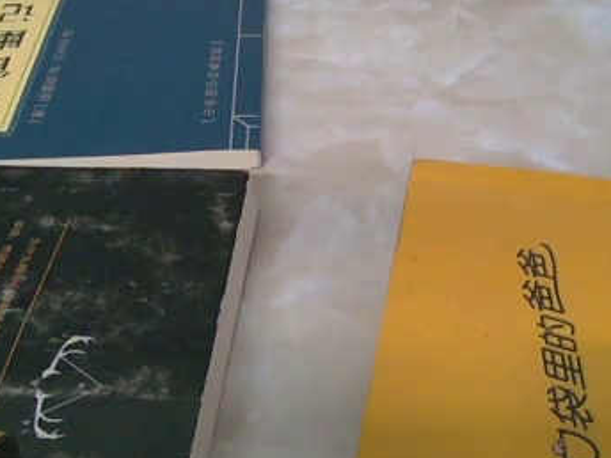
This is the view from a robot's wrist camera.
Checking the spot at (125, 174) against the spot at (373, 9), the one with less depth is the spot at (125, 174).
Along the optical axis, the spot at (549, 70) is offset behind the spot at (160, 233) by 6.0 centimetres.
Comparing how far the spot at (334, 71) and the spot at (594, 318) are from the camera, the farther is the spot at (334, 71).
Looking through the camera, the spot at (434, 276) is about 19.2 centimetres away.
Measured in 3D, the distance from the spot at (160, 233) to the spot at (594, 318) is 12.3 centimetres.
